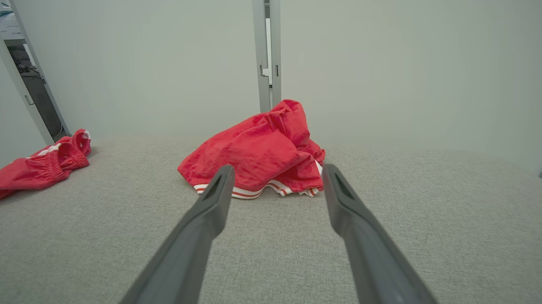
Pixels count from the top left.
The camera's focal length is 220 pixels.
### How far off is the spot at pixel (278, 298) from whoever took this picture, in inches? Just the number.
7.9

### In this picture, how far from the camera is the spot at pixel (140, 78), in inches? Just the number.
33.6

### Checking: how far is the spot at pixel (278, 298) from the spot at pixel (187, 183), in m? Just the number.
0.225

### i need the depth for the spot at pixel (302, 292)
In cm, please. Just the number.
20.3

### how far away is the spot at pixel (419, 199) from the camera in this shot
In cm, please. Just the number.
30.4

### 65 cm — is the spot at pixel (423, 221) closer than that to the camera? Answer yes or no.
Yes

